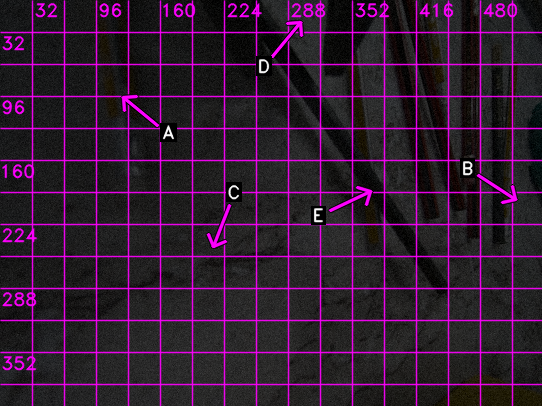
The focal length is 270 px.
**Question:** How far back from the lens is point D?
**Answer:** It's 4.6 inches away.

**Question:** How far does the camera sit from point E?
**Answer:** 4.5 inches, roughly.

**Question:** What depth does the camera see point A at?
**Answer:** Depth: 3.0 inches.

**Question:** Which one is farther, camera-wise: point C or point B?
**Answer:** I'd go with point B.

